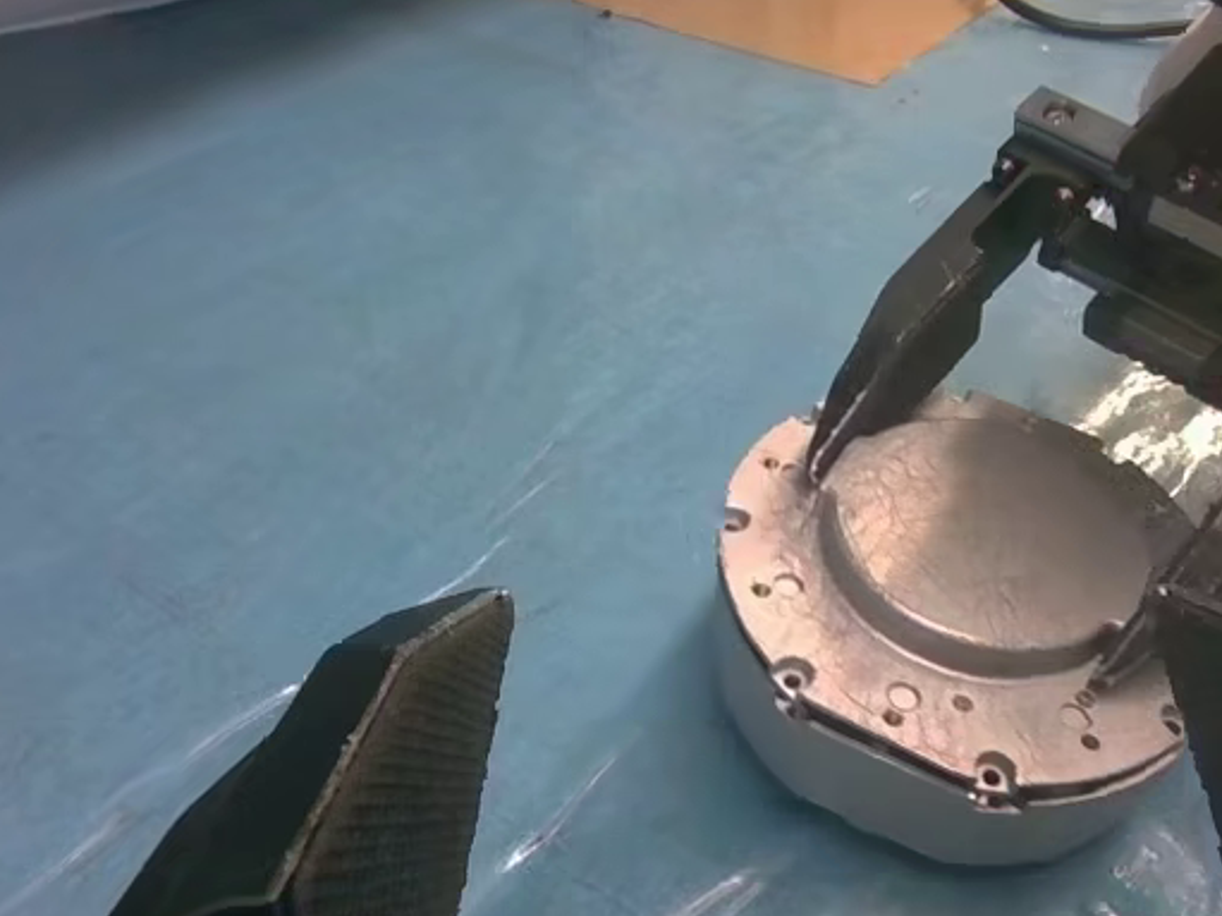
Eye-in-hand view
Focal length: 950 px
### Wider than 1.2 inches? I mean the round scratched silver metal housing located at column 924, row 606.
Yes.

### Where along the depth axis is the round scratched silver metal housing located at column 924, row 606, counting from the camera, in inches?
6.2

